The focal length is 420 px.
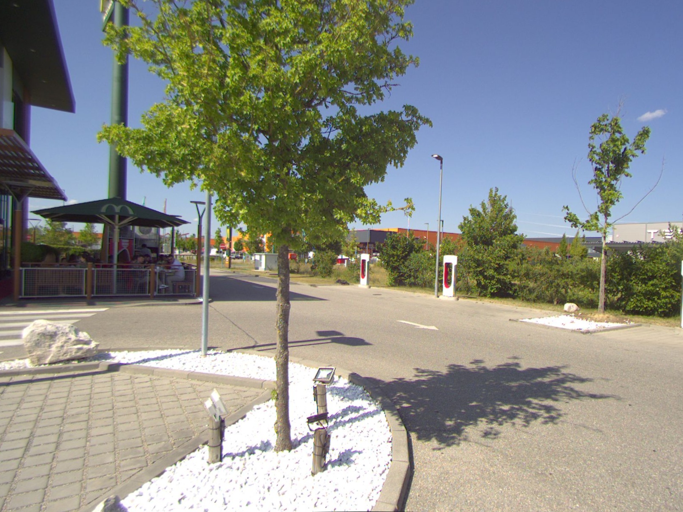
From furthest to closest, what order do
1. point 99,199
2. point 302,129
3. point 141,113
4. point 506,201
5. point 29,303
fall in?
point 506,201 → point 99,199 → point 29,303 → point 302,129 → point 141,113

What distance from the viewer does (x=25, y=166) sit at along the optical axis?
1492 centimetres

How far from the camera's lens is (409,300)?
51.9 feet

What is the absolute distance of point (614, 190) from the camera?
1193 cm

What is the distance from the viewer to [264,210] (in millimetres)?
2829

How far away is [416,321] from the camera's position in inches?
397

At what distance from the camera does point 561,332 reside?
9506 millimetres

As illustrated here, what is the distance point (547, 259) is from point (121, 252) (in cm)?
2204

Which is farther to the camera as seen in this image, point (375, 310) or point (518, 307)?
point (518, 307)

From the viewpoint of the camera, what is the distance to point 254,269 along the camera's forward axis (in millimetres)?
38862

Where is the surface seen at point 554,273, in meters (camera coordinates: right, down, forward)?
(8.24, 0.66, 15.78)

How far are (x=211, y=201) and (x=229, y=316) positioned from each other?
6.91 metres

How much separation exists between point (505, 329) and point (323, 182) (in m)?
8.01

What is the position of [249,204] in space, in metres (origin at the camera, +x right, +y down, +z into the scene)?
(-0.57, -0.31, 2.67)

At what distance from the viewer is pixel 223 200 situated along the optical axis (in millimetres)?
2800

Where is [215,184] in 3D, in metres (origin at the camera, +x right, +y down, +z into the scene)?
(-0.84, -0.45, 2.87)

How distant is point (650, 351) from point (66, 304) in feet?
43.7

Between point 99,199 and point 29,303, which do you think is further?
point 99,199

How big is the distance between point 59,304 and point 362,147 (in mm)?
11113

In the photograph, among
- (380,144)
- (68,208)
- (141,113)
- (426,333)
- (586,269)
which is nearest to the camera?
(141,113)

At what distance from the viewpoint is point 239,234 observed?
2.69m

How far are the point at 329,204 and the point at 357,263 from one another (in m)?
26.6

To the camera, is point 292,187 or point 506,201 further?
point 506,201
